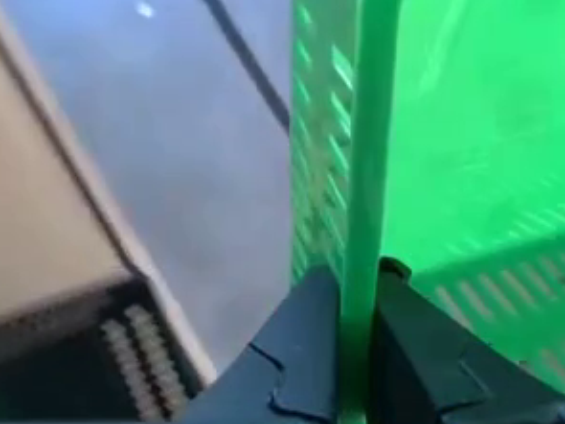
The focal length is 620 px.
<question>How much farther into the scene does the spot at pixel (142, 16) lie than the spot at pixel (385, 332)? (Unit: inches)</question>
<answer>68.5 inches</answer>
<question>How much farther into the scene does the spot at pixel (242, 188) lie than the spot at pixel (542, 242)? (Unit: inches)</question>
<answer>63.0 inches</answer>
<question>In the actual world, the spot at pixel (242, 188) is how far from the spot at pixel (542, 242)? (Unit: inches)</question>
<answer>63.5 inches</answer>
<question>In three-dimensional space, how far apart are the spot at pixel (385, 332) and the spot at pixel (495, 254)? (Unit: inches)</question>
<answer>4.9 inches</answer>
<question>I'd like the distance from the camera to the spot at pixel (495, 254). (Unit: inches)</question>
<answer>7.7 inches</answer>
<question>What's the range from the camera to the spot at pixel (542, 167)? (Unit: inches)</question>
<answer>7.5 inches</answer>
